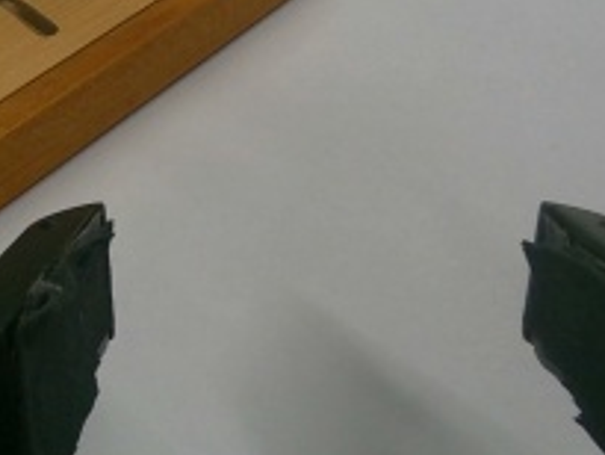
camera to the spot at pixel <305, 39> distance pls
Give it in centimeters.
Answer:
19.0
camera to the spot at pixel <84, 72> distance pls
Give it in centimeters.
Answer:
15.0
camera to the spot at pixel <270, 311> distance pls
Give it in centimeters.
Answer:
14.4
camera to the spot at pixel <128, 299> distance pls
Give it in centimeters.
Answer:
14.4
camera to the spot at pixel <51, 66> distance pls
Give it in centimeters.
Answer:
15.1
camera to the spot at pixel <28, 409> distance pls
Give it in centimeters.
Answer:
6.6
